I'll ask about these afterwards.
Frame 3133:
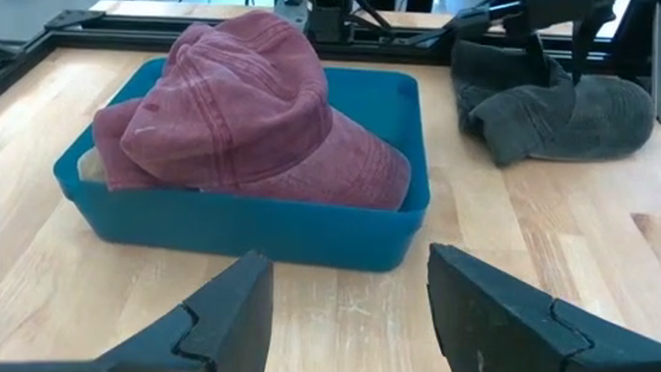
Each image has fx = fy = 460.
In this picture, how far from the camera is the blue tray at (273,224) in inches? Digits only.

11.7

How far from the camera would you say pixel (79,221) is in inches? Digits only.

13.8

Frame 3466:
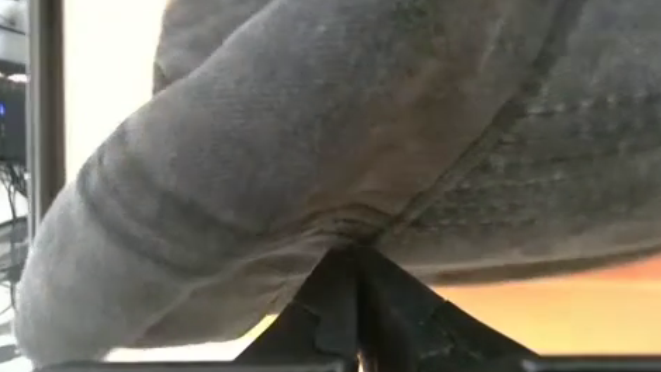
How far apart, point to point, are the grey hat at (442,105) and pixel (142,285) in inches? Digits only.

2.9

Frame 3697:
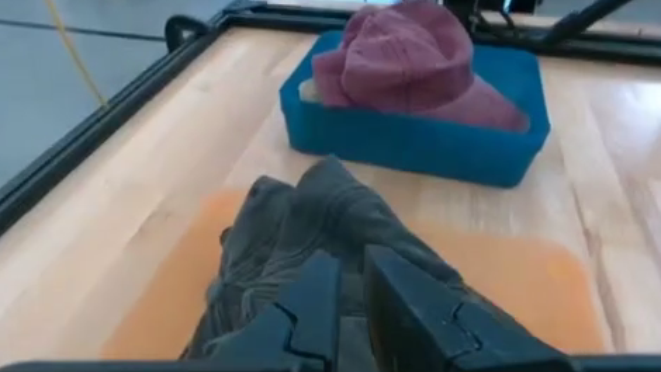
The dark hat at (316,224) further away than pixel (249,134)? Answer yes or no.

no

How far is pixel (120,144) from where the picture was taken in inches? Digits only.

19.2

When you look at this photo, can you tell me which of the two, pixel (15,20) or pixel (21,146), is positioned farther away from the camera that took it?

pixel (15,20)

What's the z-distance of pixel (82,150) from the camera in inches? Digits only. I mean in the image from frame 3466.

12.0

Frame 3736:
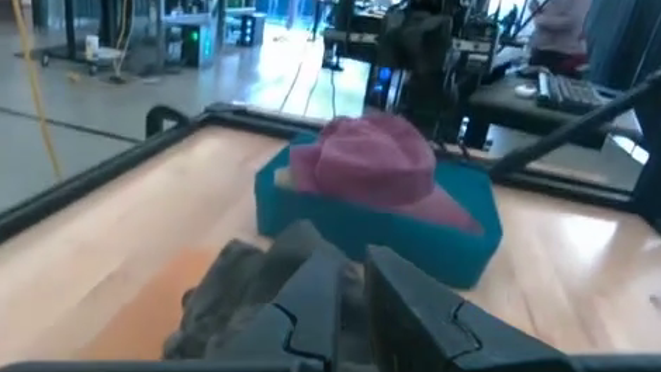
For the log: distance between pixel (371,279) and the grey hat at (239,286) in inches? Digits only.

8.7

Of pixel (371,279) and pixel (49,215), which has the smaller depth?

pixel (371,279)

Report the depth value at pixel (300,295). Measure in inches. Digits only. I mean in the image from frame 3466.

3.1

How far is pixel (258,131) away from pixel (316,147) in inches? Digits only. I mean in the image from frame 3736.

13.9

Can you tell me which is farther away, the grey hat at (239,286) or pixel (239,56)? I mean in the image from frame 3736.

pixel (239,56)

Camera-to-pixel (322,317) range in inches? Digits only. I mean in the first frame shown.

11.7

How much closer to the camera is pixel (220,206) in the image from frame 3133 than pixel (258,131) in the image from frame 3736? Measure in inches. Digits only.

20.0

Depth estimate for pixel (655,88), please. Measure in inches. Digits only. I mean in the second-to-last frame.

23.9

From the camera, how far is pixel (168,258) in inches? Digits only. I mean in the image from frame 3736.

16.8

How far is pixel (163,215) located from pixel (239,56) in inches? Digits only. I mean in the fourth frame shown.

192.3

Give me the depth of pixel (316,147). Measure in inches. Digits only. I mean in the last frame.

18.4

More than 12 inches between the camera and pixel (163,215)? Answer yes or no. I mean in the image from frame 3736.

yes

